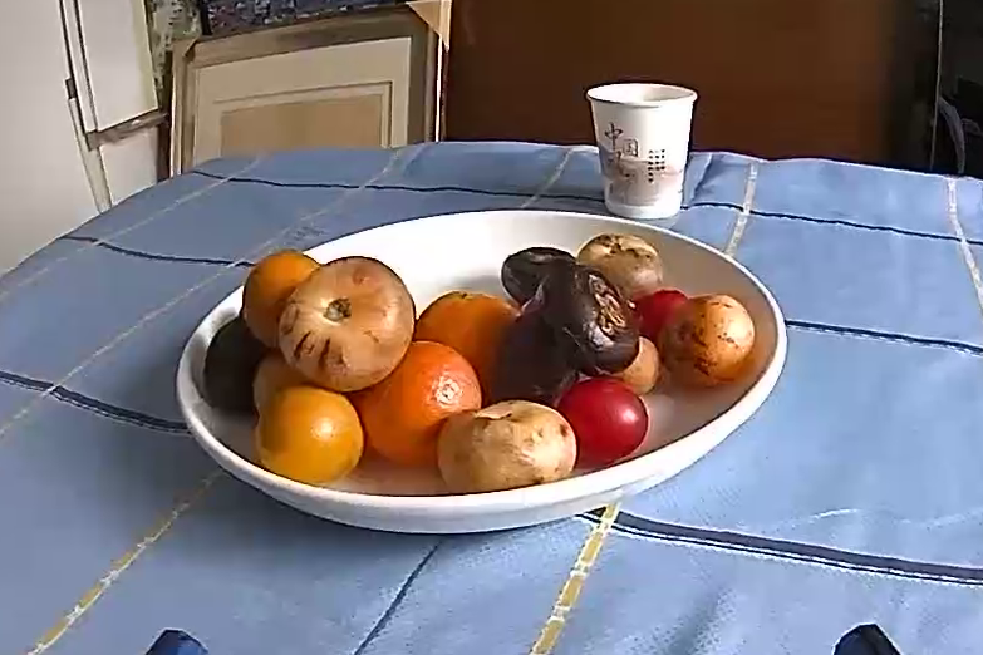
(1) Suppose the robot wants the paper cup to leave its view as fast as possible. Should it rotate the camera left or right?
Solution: left
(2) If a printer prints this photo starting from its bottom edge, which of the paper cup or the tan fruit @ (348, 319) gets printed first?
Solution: the tan fruit
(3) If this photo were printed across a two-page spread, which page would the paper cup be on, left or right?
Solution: right
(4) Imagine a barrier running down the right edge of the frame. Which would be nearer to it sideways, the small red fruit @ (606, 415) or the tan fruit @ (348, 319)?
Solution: the small red fruit
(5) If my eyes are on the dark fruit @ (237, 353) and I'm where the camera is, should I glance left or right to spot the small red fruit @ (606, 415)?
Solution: right
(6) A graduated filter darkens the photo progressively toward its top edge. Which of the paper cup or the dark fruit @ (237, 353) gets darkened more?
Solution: the paper cup
